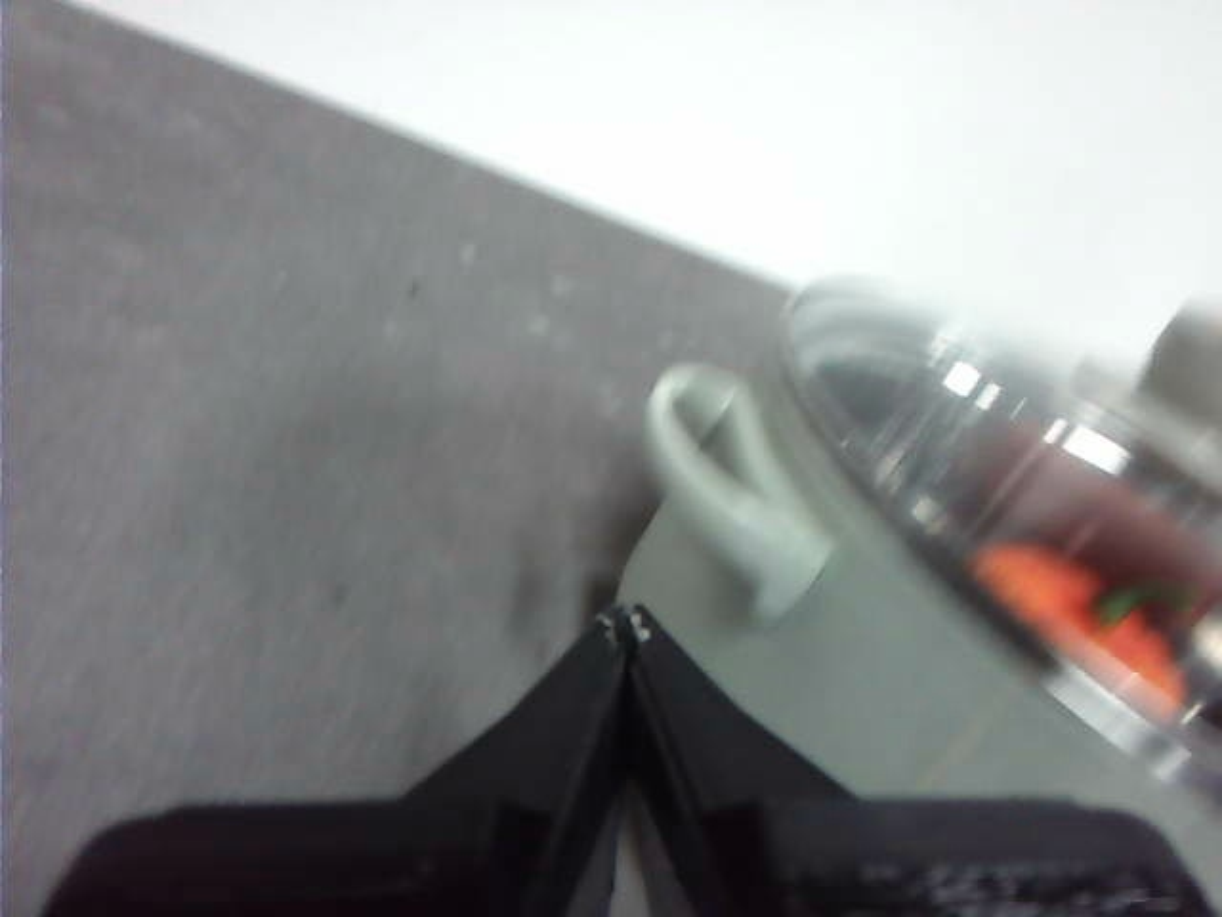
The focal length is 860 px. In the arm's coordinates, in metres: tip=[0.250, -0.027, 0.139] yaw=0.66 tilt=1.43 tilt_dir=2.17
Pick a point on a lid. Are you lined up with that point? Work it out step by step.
Lid: at (1058, 505)
Going straight down, the gripper lands: below the image
Offset right in the image ≈ 0.171 m
Offset up in the image ≈ 0.157 m
Image right, in the arm's axes = (cos(yaw), sin(yaw)) = (cos(0.66), sin(0.66)) = (0.790, 0.613)
Image up, in the arm's axes = (-sin(yaw), cos(yaw)) = (-0.613, 0.790)
Move = offset right · image right + offset up · image up = 0.171 · (0.790, 0.613) + 0.157 · (-0.613, 0.790) = (0.039, 0.229) m
New position = tip + move = (0.250, -0.027) + (0.039, 0.229) = (0.289, 0.202) m
Distance to move = √(0.039² + 0.229²) = 0.232 m
Lined up (within 0.02 m)? 0.232 ≥ 0.02, so no
